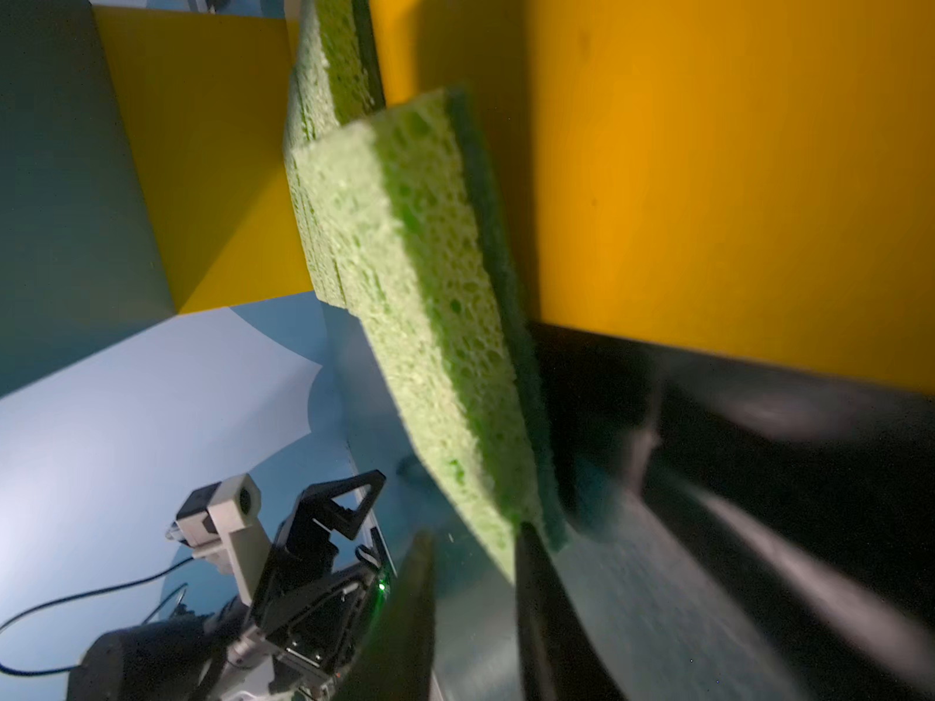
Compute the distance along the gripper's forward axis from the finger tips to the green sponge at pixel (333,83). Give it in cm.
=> around 9.6 centimeters
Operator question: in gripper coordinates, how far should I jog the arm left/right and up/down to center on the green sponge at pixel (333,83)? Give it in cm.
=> left: 4.4 centimeters; up: 9.6 centimeters
